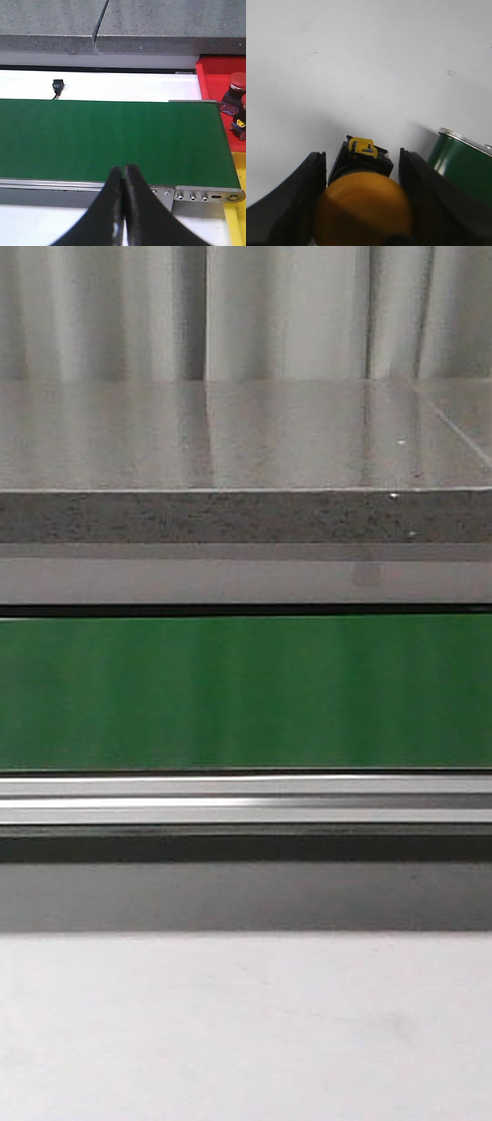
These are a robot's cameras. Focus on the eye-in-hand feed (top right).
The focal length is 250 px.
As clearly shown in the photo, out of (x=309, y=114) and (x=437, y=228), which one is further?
(x=309, y=114)

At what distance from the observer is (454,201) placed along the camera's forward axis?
0.081 m

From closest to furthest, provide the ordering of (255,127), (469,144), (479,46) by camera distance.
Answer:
1. (469,144)
2. (255,127)
3. (479,46)

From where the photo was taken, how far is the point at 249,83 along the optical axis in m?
0.253

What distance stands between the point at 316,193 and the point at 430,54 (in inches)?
8.71

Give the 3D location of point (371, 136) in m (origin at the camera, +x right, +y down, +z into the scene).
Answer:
(0.002, 0.015, 0.273)

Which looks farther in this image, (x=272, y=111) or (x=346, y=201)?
(x=272, y=111)

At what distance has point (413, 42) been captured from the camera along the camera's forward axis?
27.6cm

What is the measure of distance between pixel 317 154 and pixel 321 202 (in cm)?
2.5

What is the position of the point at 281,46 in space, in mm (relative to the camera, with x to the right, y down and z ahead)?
(-91, -80, 257)

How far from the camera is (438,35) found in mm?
280

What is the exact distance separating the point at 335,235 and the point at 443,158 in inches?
5.56

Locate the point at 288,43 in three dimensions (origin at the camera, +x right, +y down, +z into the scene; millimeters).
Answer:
(-84, -83, 258)

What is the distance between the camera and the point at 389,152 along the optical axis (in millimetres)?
277

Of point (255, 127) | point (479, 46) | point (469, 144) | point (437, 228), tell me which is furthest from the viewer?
point (479, 46)

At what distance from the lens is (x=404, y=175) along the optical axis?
123mm

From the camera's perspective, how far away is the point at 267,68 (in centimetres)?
25.5

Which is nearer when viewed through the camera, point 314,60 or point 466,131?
point 314,60

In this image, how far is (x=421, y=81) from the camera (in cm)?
27.9

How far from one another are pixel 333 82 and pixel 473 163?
155 mm

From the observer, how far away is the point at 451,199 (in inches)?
3.21

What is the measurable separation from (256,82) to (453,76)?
21.2 centimetres

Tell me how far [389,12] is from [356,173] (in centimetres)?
22.1
